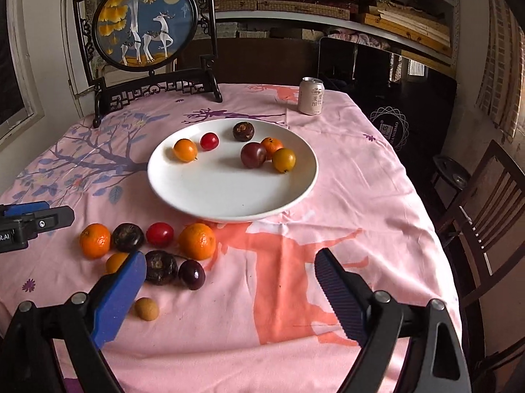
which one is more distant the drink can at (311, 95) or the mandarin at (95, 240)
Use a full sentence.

Between the drink can at (311, 95) and the mandarin at (95, 240), the one lying at greater depth is the drink can.

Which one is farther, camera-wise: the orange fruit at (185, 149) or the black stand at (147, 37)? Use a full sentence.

Looking at the orange fruit at (185, 149) and the black stand at (147, 37), the one further back is the black stand.

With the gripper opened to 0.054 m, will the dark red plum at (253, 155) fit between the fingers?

yes

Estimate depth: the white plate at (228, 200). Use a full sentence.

The camera sees the white plate at (228, 200) at a depth of 0.300 m.

